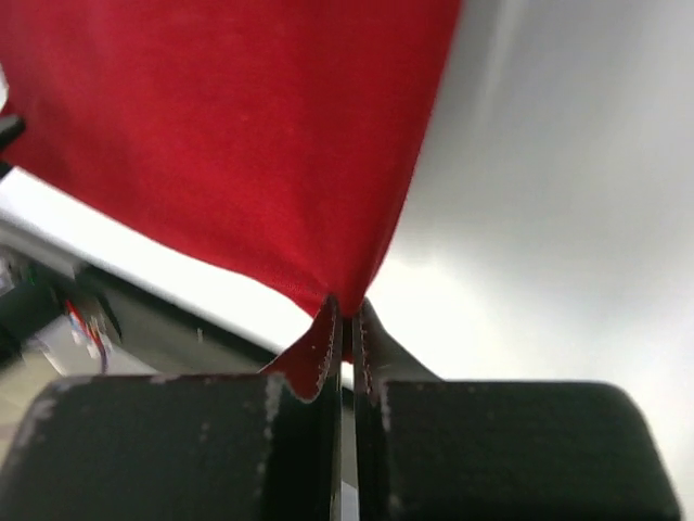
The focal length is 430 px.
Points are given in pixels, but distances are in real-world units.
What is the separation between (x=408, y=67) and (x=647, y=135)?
7.5cm

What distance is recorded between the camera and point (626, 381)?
16.8cm

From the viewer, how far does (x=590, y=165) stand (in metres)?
0.127

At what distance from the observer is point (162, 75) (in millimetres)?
207

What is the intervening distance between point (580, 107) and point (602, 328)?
0.283ft

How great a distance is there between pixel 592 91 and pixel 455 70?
3.9cm

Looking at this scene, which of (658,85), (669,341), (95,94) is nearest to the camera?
(658,85)

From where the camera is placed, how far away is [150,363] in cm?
45.1

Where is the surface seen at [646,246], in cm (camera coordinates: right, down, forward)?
(9.4, -0.5, 13.4)

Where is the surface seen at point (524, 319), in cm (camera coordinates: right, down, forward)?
(7.2, 2.3, 17.7)

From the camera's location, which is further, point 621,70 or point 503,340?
point 503,340

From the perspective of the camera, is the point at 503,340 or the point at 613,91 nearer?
the point at 613,91

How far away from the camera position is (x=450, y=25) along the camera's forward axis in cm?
12.3

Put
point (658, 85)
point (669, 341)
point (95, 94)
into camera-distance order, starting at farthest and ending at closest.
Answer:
point (95, 94) > point (669, 341) > point (658, 85)

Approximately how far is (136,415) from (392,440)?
0.068 ft

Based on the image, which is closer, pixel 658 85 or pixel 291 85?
pixel 658 85

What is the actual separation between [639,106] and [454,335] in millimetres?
123

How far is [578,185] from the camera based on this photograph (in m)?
0.132

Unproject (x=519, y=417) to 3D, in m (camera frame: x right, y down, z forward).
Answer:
(0.013, 0.012, 0.034)

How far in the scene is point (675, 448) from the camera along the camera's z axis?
0.575 feet

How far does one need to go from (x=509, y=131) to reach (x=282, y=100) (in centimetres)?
9.7

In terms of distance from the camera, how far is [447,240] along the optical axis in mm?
172

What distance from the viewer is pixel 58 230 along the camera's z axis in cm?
41.0
